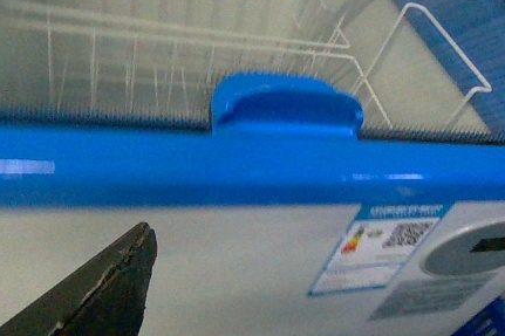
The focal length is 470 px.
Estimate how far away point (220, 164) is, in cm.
20.9
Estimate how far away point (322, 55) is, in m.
0.564
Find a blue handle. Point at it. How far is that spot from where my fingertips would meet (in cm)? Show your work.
Where the fingertips would meet: pixel (339, 244), depth ≈ 10.2 cm
Blue handle: pixel (288, 104), depth ≈ 23.3 cm
Forward = object depth − fingertip depth = 23.3 − 10.2 = 13.1 cm
Right of the fingertips ≈ -1.3 cm
Down from the fingertips ≈ -4.2 cm
Straight-line distance = √(forward² + right² + down²) = √(13.1² + (-1.3)² + (-4.2)²) = 13.8 cm
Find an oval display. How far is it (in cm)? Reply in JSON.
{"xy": [485, 246], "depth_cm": 33.0}
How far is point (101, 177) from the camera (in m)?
0.187
